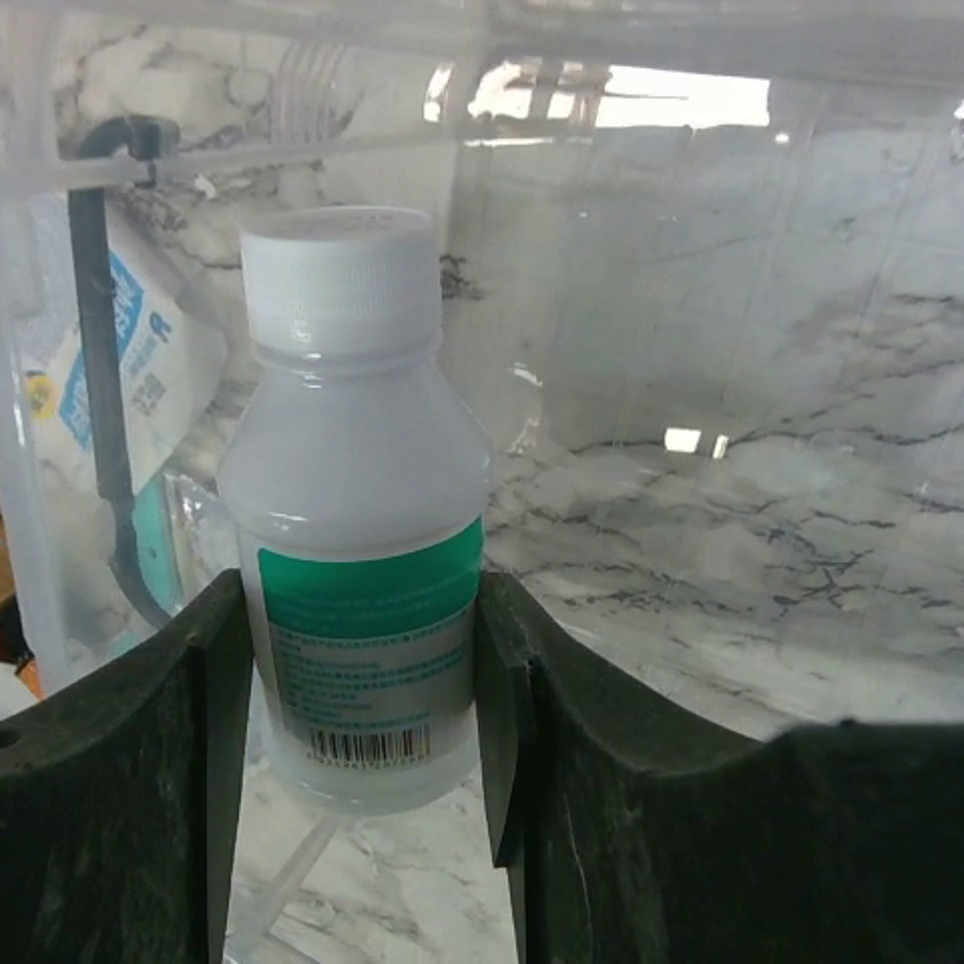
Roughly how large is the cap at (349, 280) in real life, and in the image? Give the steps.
Actual span ≈ 2.7 cm
Endpoints: (245, 286), (438, 276)
Apparent span = sqrt((438 - 245)^2 + (286 - 276)^2) = 193 px
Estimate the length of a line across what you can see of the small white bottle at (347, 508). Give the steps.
Actual span ≈ 3.9 cm
Endpoints: (228, 502), (480, 516)
Apparent span = sqrt((480 - 228)^2 + (516 - 502)^2) = 252 px
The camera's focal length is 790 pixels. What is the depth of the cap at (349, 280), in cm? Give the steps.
Distance from the camera = focal length * actual span / apparent span = 790 * 2.7 / 193 = 11.1 cm
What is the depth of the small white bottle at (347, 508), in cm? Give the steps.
Distance from the camera = focal length * actual span / apparent span = 790 * 3.9 / 252 = 12.2 cm
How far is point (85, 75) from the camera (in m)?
0.234
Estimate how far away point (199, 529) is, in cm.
28.3
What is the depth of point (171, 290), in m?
0.233
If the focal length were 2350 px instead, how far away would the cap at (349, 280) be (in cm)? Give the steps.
Distance from the camera = focal length * actual span / apparent span = 2350 * 2.7 / 193 = 32.9 cm
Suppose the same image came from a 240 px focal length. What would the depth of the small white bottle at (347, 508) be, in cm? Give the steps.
Distance from the camera = focal length * actual span / apparent span = 240 * 3.9 / 252 = 3.7 cm
